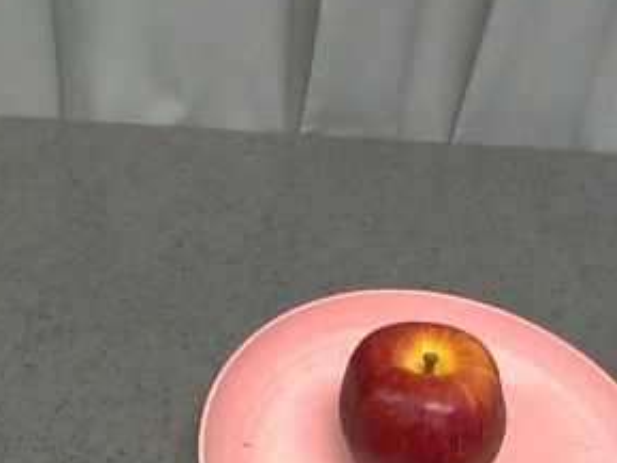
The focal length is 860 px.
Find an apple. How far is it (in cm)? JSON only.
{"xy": [421, 393], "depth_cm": 36.9}
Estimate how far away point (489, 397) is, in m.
0.372
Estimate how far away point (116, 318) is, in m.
0.511
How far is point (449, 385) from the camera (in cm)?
37.1
